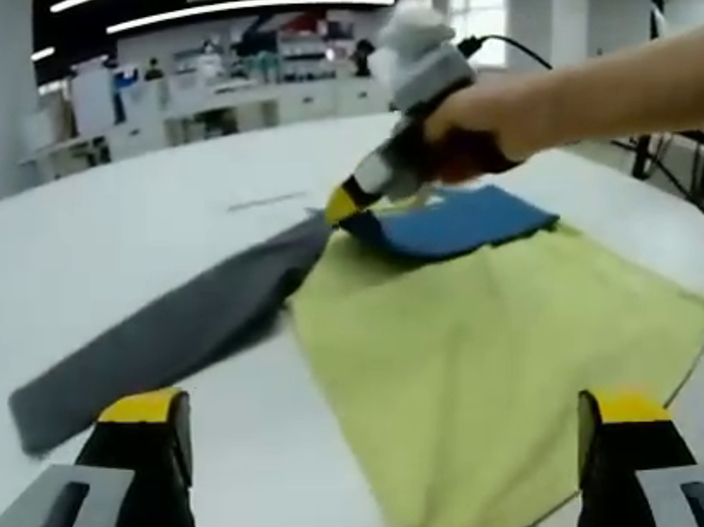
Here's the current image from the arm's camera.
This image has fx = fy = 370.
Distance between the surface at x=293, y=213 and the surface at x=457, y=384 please Approx. 33.3 cm
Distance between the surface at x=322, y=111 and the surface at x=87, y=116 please Approx. 164.0 cm
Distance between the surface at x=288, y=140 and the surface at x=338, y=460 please Approx. 82.7 cm
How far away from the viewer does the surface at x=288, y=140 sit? Approx. 88.5 cm
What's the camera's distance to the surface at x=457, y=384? Approx. 22.8 cm
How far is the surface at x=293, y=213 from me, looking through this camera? Approx. 48.7 cm
